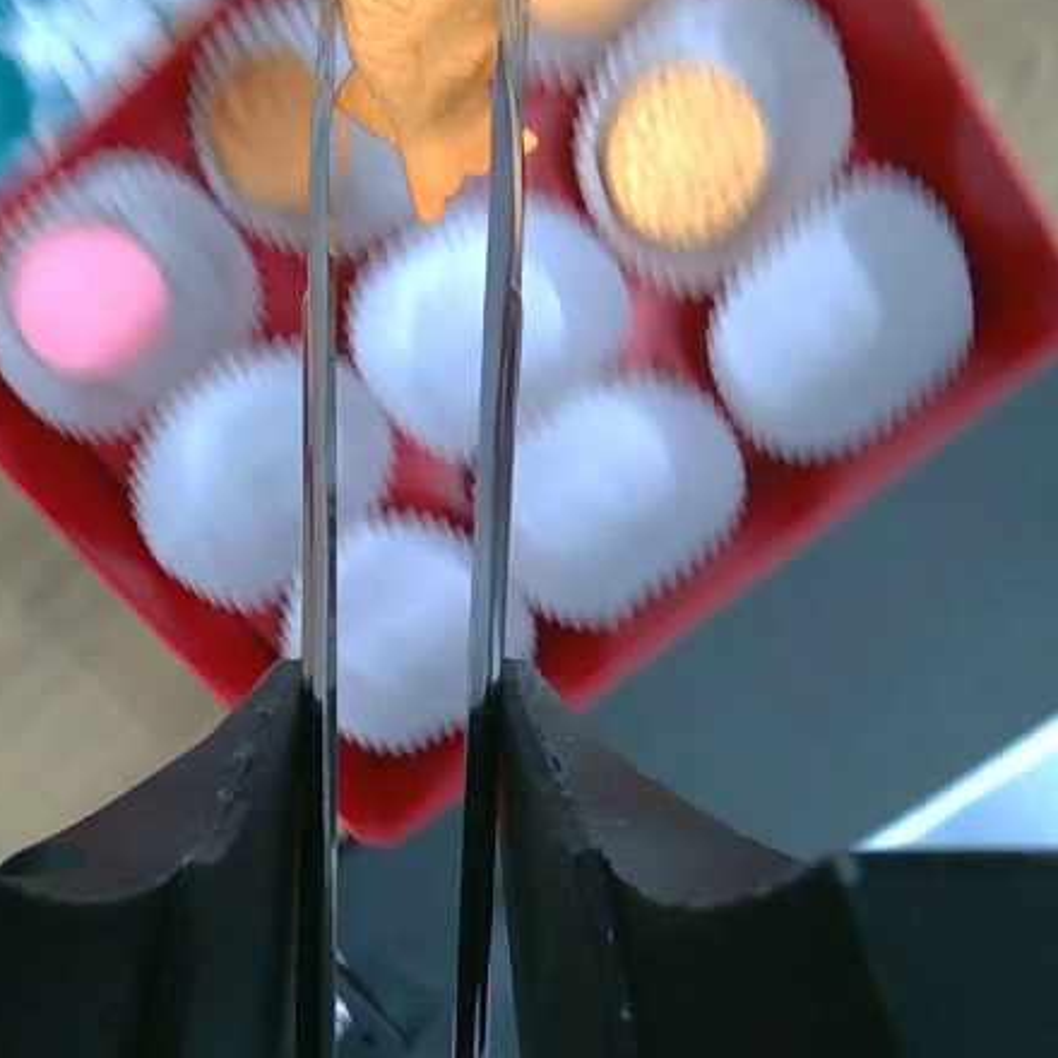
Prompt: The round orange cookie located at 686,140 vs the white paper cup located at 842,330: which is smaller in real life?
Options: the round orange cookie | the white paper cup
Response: the round orange cookie

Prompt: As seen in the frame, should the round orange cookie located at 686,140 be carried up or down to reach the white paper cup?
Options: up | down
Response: down

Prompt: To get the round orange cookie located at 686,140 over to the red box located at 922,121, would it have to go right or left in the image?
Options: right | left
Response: right

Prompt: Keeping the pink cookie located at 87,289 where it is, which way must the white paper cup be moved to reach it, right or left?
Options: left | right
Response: left

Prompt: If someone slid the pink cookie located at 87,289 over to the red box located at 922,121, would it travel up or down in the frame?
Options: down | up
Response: up

